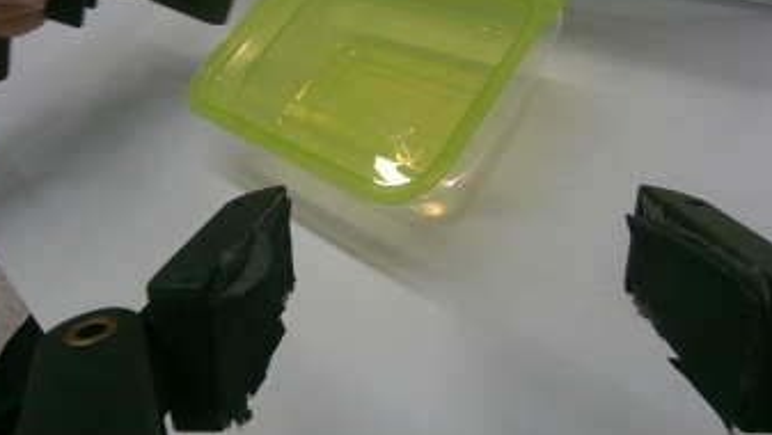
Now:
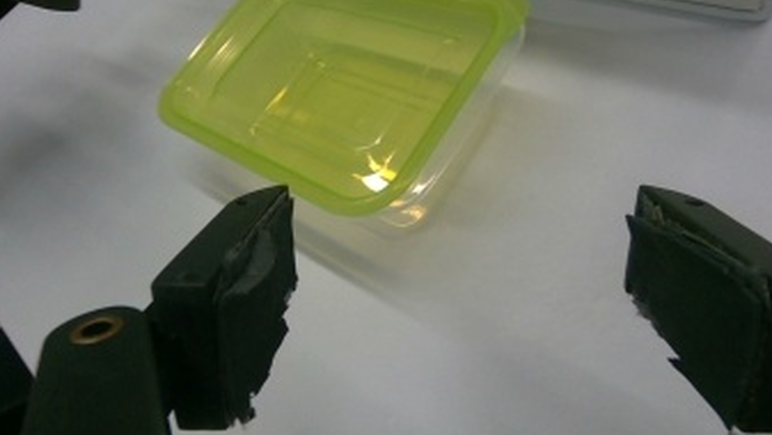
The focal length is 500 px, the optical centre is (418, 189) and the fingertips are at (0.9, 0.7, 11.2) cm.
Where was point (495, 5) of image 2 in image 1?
out of view
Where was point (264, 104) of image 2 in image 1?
[293, 93]
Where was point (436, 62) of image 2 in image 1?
[469, 53]
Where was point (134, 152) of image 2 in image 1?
[166, 139]
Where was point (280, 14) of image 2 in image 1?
[309, 4]
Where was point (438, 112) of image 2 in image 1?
[472, 103]
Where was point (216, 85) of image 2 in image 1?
[245, 74]
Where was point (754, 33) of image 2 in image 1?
out of view
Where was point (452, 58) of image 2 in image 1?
[486, 48]
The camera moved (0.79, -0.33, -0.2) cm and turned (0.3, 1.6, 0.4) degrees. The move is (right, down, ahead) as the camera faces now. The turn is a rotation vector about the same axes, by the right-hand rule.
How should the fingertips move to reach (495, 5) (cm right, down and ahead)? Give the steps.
Same point in image 1: out of view, so can't triangulate
Depth: about 19.7 cm
Right of the camera = (x - centre x) * depth / focal length = (495 - 418) * 19.7 / 500 = 3.0 cm
Down from the camera = (y - centre y) * depth / focal length = (5 - 189) * 19.7 / 500 = -7.2 cm
From the fingertips = (right, down, depth) - fingertips = (3.0, -7.2, 19.7) - (0.9, 0.7, 11.2) = (2.1, -7.9, 8.5) cm
Between the fingers? no
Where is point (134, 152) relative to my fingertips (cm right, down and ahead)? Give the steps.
Same point in image 1: (166, 139)
Lens distortion: small, but the shift is too small to rely on once the turn is undone
Depth: about 30.6 cm
Right of the camera: about -17.6 cm
Down from the camera: about -2.3 cm
From the fingertips = (right, down, depth) - fingertips = (-17.6, -2.3, 30.6) - (0.9, 0.7, 11.2) = (-18.5, -3.0, 19.4) cm
Between the fingers? no
